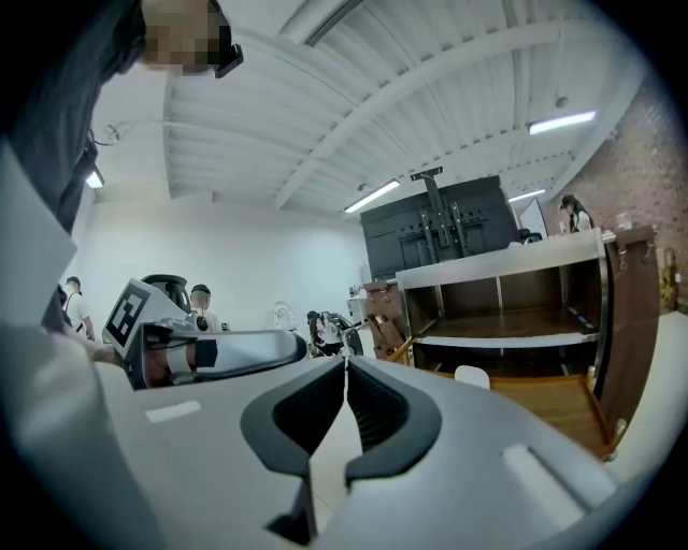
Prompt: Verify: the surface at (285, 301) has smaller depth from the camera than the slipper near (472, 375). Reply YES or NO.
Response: NO.

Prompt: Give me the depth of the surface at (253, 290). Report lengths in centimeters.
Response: 215.0 cm.

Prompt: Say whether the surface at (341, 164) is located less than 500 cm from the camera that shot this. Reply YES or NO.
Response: YES.

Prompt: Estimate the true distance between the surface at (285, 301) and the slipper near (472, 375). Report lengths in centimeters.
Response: 243.7 cm.

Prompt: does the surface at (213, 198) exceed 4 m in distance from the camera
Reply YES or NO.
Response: NO.

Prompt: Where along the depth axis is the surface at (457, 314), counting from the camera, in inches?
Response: 33.6 in.

